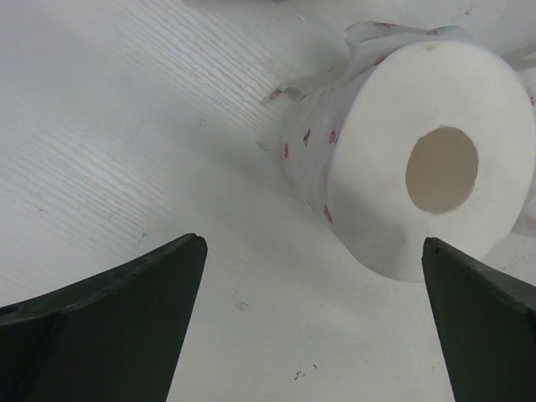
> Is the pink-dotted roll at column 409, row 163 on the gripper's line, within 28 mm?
no
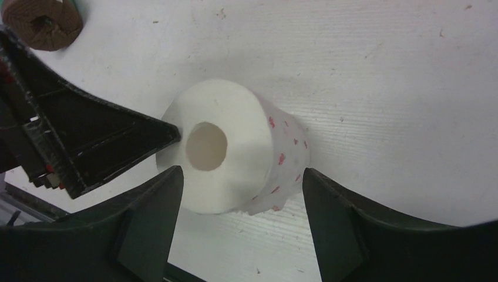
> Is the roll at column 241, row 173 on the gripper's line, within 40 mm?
yes
